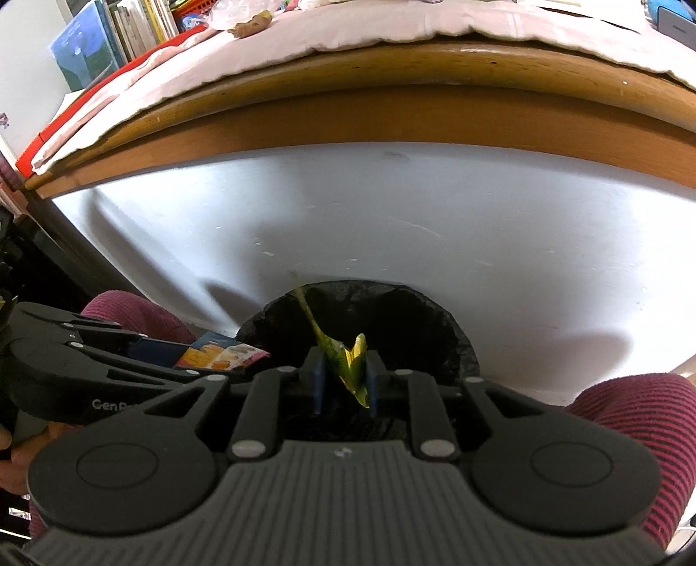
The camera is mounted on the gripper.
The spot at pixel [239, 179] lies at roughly 29 centimeters from the camera.
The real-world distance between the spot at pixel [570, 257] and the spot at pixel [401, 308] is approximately 19 centimeters.
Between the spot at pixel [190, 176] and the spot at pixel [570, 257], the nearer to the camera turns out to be the spot at pixel [570, 257].
